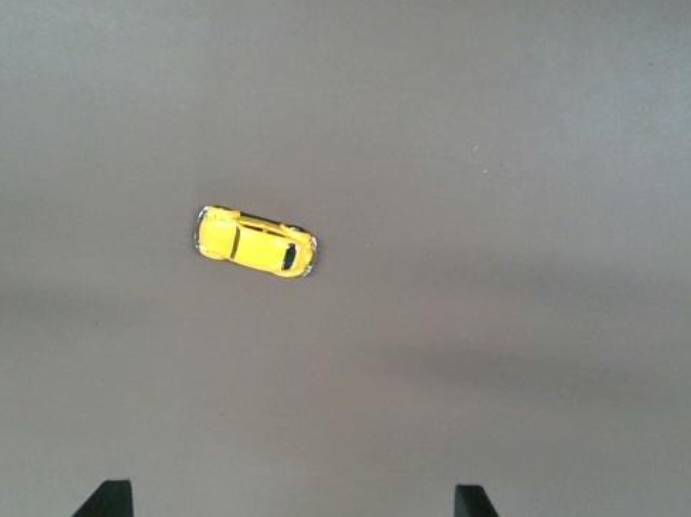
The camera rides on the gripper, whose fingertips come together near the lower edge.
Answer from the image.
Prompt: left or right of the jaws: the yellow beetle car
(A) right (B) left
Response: (B) left

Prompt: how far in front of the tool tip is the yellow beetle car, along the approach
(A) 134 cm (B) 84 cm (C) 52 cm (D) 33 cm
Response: (D) 33 cm

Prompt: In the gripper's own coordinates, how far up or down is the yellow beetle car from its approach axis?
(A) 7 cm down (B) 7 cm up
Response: (B) 7 cm up

